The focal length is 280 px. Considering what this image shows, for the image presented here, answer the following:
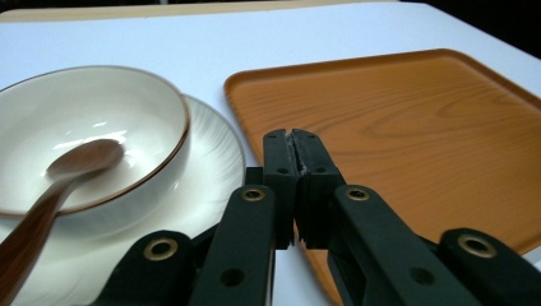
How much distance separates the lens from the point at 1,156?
0.152 meters

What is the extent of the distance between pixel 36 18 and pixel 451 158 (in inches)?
21.63

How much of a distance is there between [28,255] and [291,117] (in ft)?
0.739

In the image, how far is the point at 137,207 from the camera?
13.8 cm

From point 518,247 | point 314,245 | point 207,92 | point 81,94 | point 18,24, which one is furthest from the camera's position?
point 18,24

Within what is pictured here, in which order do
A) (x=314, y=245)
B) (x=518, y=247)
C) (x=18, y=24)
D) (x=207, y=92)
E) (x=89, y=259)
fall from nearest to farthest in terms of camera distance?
1. (x=314, y=245)
2. (x=89, y=259)
3. (x=518, y=247)
4. (x=207, y=92)
5. (x=18, y=24)

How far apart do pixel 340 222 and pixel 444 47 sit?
518 millimetres

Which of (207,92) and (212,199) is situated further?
(207,92)

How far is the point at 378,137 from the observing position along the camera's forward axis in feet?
0.912

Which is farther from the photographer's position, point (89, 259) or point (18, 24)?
point (18, 24)

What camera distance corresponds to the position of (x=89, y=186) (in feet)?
0.565

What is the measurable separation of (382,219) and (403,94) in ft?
1.046

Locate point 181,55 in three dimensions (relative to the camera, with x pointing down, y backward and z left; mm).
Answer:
(-121, -341, 110)

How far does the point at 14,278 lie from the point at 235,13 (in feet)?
1.488

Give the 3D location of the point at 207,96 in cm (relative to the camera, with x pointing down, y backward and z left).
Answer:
(-6.0, -29.0, 6.6)

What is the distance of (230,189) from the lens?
194 mm

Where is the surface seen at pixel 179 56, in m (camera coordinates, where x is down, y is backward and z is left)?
(-0.118, -0.337, 0.111)

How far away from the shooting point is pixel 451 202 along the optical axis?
0.233m

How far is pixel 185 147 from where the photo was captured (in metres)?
0.157

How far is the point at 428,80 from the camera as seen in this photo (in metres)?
0.373

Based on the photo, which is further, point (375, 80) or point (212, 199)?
point (375, 80)

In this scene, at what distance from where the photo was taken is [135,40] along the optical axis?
1.156 ft

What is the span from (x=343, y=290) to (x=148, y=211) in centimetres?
11.6
